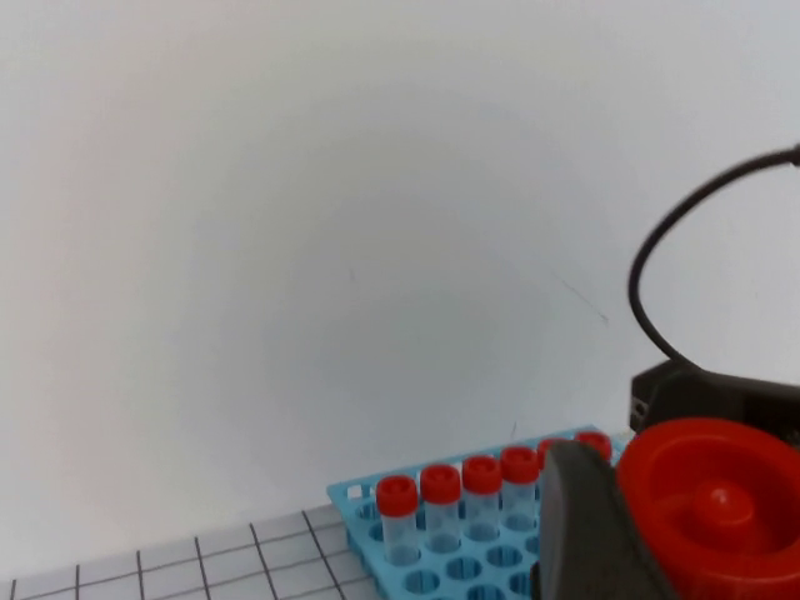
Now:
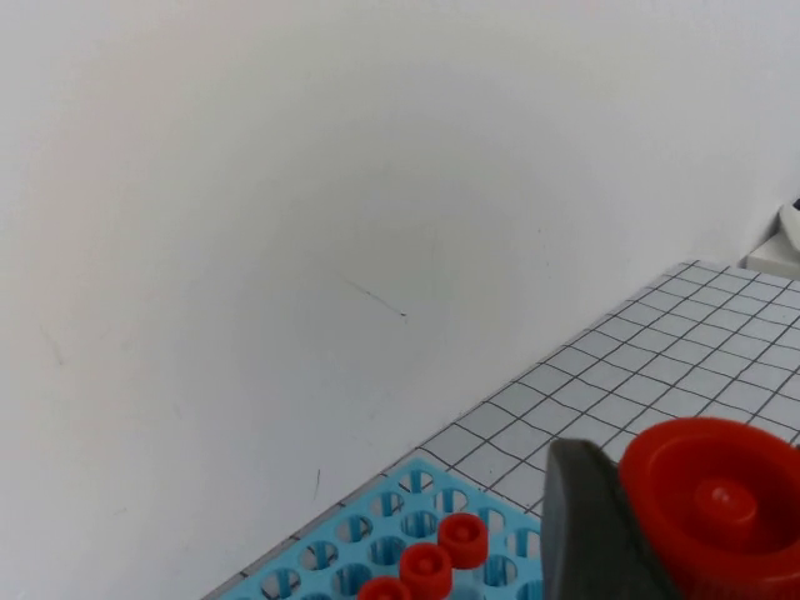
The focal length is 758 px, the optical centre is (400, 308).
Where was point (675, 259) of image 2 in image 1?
out of view
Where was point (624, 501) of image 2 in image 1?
on the gripper
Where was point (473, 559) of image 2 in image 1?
hidden
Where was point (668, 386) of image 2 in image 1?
out of view
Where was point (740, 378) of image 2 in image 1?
out of view
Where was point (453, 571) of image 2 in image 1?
hidden
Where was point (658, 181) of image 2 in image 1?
out of view
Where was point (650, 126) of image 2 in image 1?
out of view
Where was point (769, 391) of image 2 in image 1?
out of view
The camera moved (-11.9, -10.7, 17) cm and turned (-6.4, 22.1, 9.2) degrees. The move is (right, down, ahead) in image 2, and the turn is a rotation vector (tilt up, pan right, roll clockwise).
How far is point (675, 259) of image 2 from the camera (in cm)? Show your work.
In image 1: out of view, so can't triangulate
Estimated depth ≈ 84.5 cm
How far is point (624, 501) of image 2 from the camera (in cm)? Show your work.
In image 1: it moves with the camera, so can't triangulate
Estimated depth ≈ 9.2 cm
